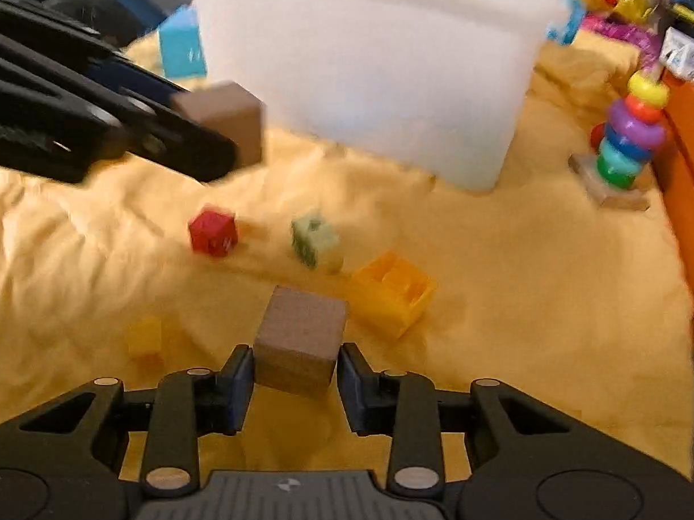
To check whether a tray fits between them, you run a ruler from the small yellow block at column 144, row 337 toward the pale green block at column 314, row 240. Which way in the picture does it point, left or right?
right

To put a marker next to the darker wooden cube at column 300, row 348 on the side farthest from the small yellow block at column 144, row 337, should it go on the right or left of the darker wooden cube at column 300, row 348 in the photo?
right

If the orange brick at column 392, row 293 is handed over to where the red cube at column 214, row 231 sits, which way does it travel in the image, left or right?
left

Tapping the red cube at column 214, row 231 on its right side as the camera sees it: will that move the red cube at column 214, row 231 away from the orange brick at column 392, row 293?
yes

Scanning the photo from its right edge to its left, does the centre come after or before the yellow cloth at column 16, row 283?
before

